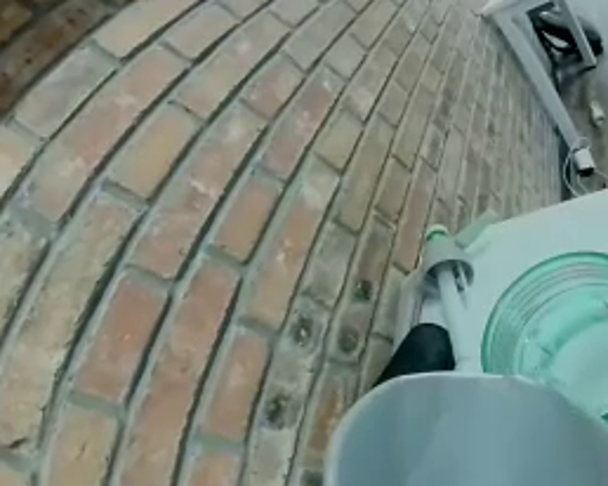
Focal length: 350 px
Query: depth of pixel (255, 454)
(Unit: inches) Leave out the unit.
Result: 13.3
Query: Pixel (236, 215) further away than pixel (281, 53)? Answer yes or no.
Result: no
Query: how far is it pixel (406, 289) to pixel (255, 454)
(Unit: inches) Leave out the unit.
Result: 11.4
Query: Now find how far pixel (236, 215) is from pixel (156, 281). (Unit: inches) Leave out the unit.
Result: 4.4
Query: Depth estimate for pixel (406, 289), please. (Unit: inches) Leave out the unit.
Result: 19.3
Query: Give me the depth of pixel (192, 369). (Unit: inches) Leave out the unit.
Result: 13.5
